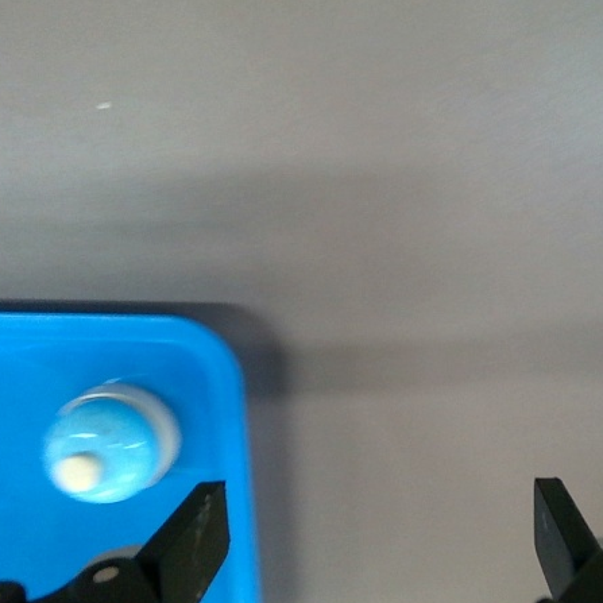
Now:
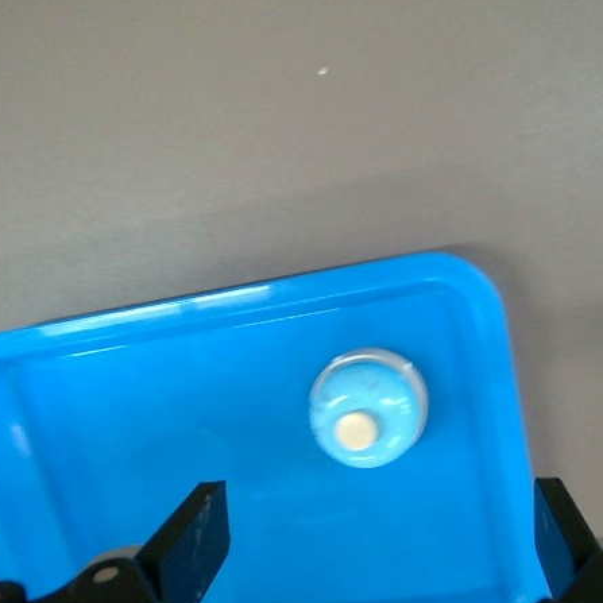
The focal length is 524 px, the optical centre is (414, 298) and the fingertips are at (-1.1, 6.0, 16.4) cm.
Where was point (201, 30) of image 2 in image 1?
out of view
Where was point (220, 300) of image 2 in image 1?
out of view
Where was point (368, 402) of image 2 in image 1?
[98, 446]
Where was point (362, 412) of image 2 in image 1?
[89, 455]
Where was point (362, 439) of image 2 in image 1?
[83, 481]
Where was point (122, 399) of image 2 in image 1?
out of view
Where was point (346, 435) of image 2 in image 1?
[69, 475]
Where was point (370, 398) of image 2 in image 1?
[100, 442]
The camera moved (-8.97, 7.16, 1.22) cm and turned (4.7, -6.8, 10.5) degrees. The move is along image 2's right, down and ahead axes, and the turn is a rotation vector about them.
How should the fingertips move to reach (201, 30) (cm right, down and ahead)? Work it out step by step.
Match in image 1: out of view, so can't triangulate
Depth ≈ 27.6 cm
Right of the camera ≈ -11.4 cm
Down from the camera ≈ -14.3 cm
Offset = (right, down, depth) - fingertips = (-11.4, -14.3, 27.6) - (-1.1, 6.0, 16.4) = (-10.3, -20.3, 11.2) cm
Between the fingers? no
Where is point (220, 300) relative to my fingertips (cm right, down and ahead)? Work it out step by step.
Match in image 1: out of view, so can't triangulate
Depth ≈ 26.8 cm
Right of the camera = (x - centre x) · depth / focal length = (220 - 414) · 26.8 / 524 = -9.9 cm
Down from the camera = (y - centre y) · depth / focal length = (300 - 298) · 26.8 / 524 = 0.1 cm
Offset = (right, down, depth) - fingertips = (-9.9, 0.1, 26.8) - (-1.1, 6.0, 16.4) = (-8.8, -5.9, 10.4) cm
Between the fingers? no
